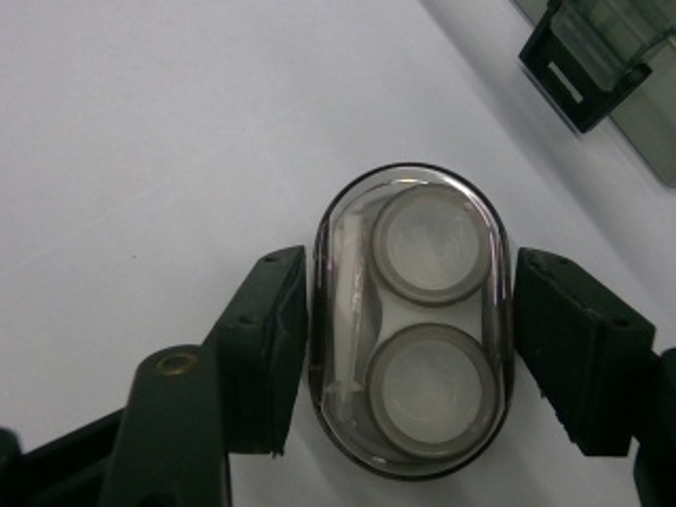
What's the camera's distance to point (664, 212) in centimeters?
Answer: 10.9 centimeters
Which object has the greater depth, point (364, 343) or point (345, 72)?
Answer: Point (345, 72)
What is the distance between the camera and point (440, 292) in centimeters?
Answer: 9.3 centimeters
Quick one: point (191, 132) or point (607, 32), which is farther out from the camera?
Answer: Point (191, 132)
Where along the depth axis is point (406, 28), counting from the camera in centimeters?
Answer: 12.5 centimeters
